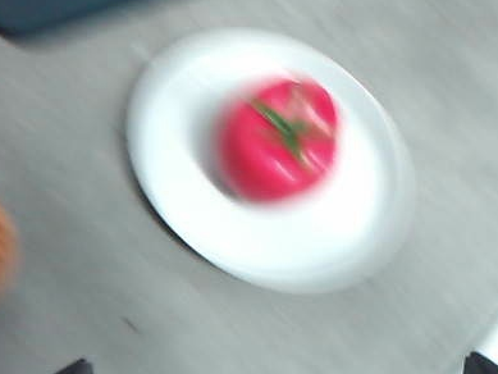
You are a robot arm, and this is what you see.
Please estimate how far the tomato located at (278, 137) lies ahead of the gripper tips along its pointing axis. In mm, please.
~246 mm

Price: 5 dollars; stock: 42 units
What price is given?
The price given is 5 dollars.

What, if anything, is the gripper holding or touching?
The gripper does not appear to be holding or touching anything.

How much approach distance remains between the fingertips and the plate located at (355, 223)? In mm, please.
~267 mm

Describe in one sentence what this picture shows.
A blurry view from above of a red tomato with a green stem on a white plate, resting on a grey surface.

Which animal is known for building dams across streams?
The beaver is known for building dams across streams.

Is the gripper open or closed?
It looks open.

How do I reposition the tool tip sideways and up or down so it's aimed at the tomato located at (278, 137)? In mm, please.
left by 3 mm and up by 1 mm

